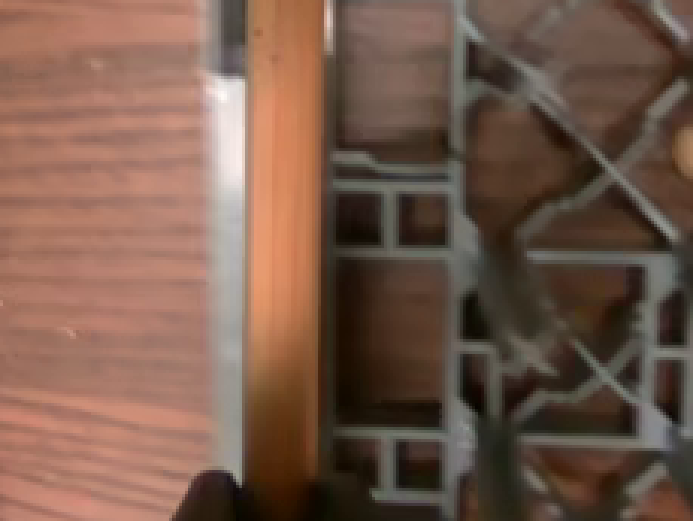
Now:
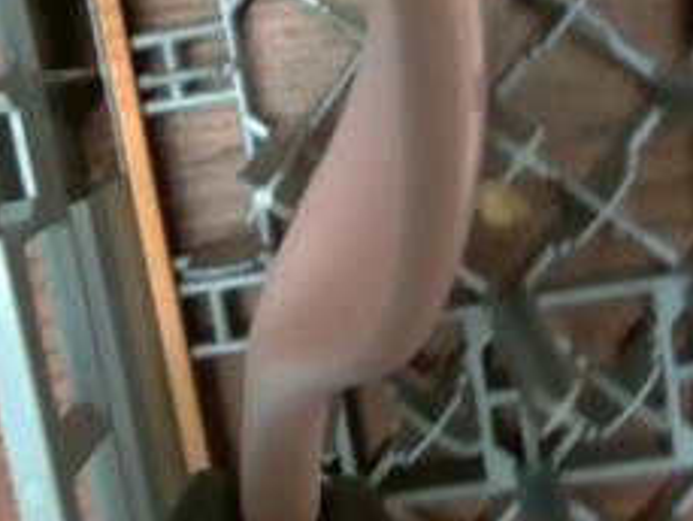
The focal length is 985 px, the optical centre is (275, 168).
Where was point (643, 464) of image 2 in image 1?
out of view
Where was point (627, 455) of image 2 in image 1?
out of view
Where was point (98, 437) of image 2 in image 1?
hidden
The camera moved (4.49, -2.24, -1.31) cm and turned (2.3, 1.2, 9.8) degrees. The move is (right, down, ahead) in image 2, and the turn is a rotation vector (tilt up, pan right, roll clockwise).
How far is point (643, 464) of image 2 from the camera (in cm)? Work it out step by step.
In image 1: out of view, so can't triangulate
Depth by eye ≈ 27.6 cm
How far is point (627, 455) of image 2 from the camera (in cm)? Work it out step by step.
In image 1: out of view, so can't triangulate
Depth by eye ≈ 27.8 cm
